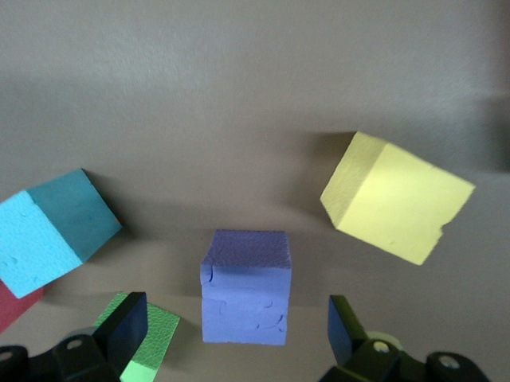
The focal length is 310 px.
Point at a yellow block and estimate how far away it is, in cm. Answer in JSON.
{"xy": [385, 196], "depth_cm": 18.4}
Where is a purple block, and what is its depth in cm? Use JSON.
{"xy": [245, 268], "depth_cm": 20.2}
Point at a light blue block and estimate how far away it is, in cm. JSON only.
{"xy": [56, 222], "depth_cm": 19.8}
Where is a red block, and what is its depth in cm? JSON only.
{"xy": [13, 306], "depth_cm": 24.5}
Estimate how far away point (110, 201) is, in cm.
25.3
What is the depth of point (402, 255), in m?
0.20
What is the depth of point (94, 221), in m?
0.23
